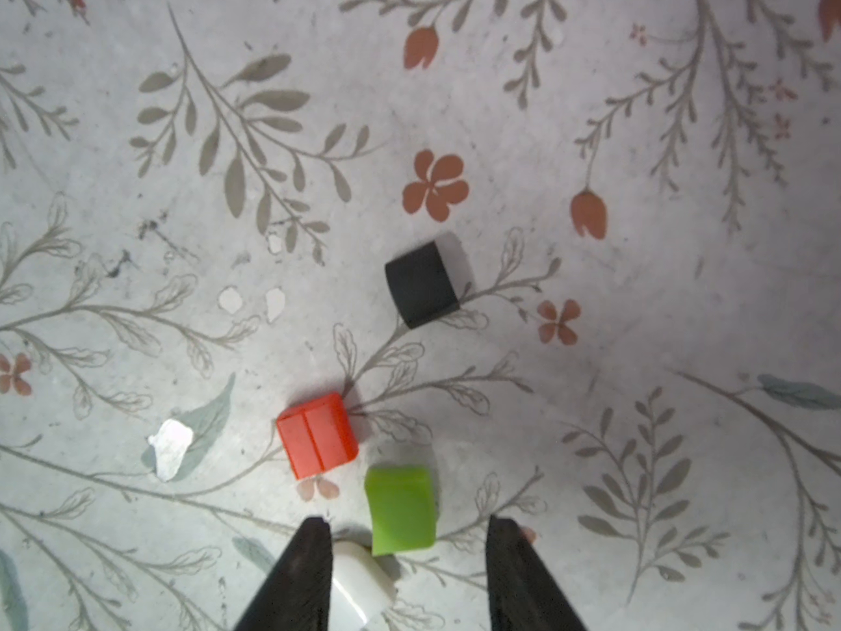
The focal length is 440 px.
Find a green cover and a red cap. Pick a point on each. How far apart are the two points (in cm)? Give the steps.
Green cover: at (399, 510), depth ≈ 11.1 cm
Red cap: at (316, 433), depth ≈ 11.0 cm
Offset across the image ≈ 2.8 cm
Depth offset = 11.1 - 11.0 = 0.1 cm
Total distance = √(offset across the image² + depth offset²) = √(2.8² + 0.1²) = 2.8 cm
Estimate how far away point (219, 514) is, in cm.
12.2
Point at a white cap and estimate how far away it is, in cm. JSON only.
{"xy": [362, 580], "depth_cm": 11.5}
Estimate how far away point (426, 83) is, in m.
0.11
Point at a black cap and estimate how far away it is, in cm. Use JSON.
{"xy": [424, 284], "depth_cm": 10.6}
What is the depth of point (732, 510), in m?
0.12
